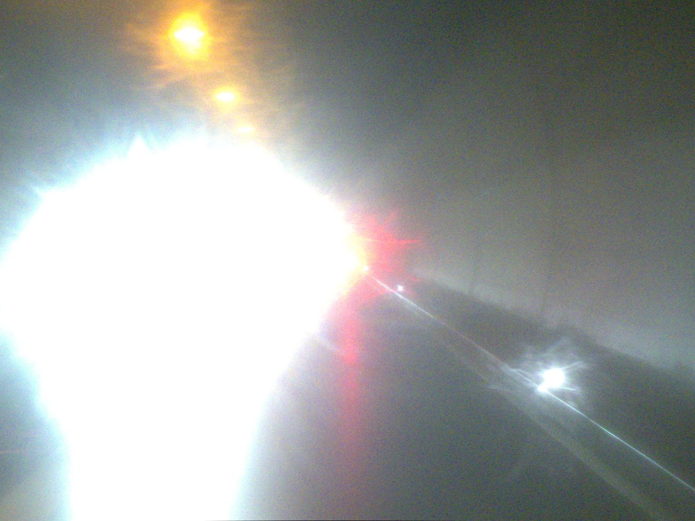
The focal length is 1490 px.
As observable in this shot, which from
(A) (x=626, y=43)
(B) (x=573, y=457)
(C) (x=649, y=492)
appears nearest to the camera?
(C) (x=649, y=492)

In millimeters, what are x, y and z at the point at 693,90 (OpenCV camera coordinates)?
(3346, -1628, 14413)

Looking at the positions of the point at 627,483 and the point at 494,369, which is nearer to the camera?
the point at 627,483

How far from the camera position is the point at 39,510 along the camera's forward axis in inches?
329

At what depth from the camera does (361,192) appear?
2910 centimetres

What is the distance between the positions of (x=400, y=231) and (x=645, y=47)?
13.0 meters

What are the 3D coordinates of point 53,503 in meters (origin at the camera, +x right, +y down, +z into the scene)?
(-1.69, 1.39, 8.56)

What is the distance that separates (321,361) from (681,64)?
50.8ft

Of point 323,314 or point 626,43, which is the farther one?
point 323,314

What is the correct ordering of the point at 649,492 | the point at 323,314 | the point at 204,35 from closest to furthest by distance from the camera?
the point at 649,492
the point at 204,35
the point at 323,314

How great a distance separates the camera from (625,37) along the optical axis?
16.8 m

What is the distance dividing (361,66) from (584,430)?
2005 cm

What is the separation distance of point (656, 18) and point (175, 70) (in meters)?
17.1

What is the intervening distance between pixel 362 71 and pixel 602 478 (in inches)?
866

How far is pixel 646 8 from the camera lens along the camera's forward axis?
15583 millimetres

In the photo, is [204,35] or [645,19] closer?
[645,19]

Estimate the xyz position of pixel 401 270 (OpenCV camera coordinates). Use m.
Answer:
(1.05, 0.20, 29.19)

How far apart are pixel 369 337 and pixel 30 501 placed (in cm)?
2061

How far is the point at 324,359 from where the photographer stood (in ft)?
95.5

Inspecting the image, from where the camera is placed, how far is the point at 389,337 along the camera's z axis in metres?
29.0

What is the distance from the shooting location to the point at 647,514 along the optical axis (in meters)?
8.47

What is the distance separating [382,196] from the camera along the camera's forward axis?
95.6ft

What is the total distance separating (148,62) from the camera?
1215 inches
